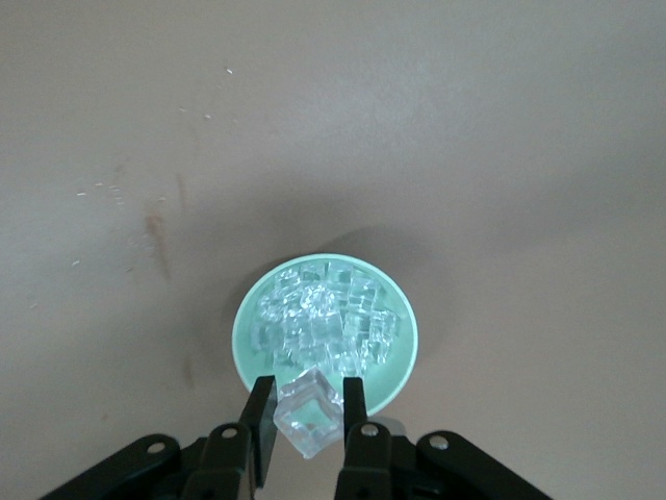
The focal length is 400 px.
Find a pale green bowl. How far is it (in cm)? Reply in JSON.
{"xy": [385, 380], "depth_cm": 31.6}
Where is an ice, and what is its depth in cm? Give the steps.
Position in the image: (308, 411)
Edges: (289, 383), (329, 444)
Size in pixels = sqrt((329 - 289)**2 + (444 - 383)**2) = 73 px
Physical size ~ 3.0 cm
Distance = focal length * physical size / size in pixels = 400 * 3.0 / 73 = 16.4 cm
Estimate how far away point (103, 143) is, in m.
0.307
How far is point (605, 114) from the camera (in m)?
0.314
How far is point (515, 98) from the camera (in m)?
0.309
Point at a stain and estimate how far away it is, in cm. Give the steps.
Position in the image: (156, 228)
Edges: (153, 209), (162, 275)
Size in pixels = sqrt((162 - 153)**2 + (275 - 209)**2) = 67 px
Physical size ~ 5.4 cm
Distance = focal length * physical size / size in pixels = 400 * 5.4 / 67 = 32.2 cm
